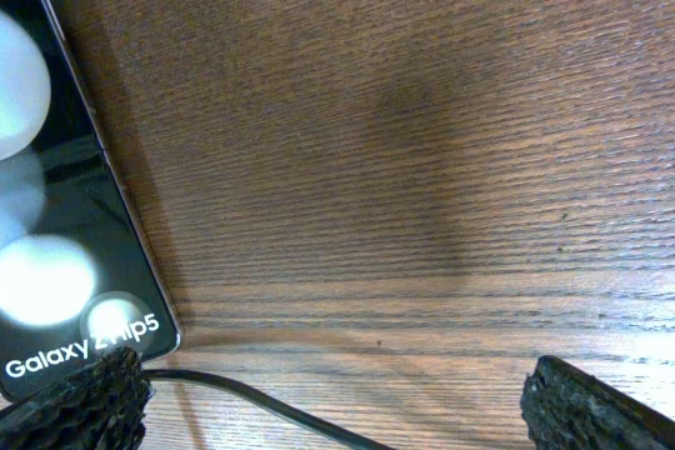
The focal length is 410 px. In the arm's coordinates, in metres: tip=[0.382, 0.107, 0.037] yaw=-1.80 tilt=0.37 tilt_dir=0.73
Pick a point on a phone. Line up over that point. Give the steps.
Phone: at (56, 289)
Spot straight below the gripper: (381, 300)
Error right in the image: about -0.118 m
Error up in the image: about -0.003 m
Image right, in the arm's axes = (cos(yaw), sin(yaw)) = (cos(-1.80), sin(-1.80)) = (-0.227, -0.974)
Image up, in the arm's axes = (-sin(yaw), cos(yaw)) = (0.974, -0.227)
Move = error right * image right + error up * image up = -0.118 * (-0.227, -0.974) + (-0.003) * (0.974, -0.227) = (0.024, 0.116) m
New position = tip + move = (0.382, 0.107) + (0.024, 0.116) = (0.406, 0.223) m
Length of the move = sqrt(0.024^2 + 0.116^2) = 0.118 m
Lined up to begin with (within 0.02 m)? 0.118 >= 0.02, so no
